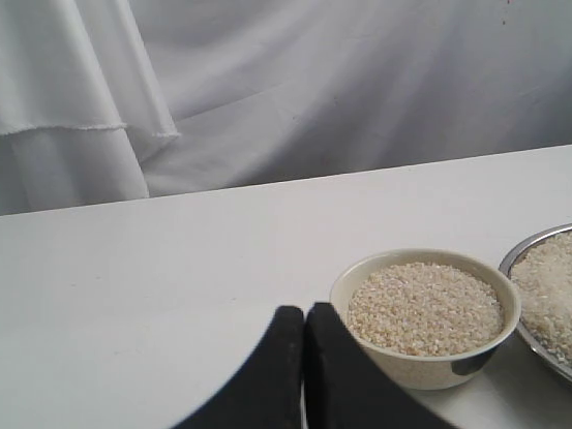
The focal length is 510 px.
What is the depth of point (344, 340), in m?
0.099
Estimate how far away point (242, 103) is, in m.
0.804
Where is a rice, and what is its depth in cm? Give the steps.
Pixel: (421, 309)
Opposite edges: (349, 309), (501, 309)
Apparent size = 501 - 349 = 152 px
Real size ~ 10.4 cm
Distance = focal length * real size / apparent size = 510 * 10.4 / 152 = 34.9 cm
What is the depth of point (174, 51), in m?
0.732
